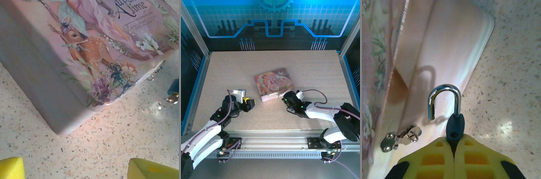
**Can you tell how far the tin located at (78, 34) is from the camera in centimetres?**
18.7 cm

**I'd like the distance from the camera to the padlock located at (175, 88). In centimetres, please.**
27.9 cm

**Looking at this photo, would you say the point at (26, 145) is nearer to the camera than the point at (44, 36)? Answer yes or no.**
no

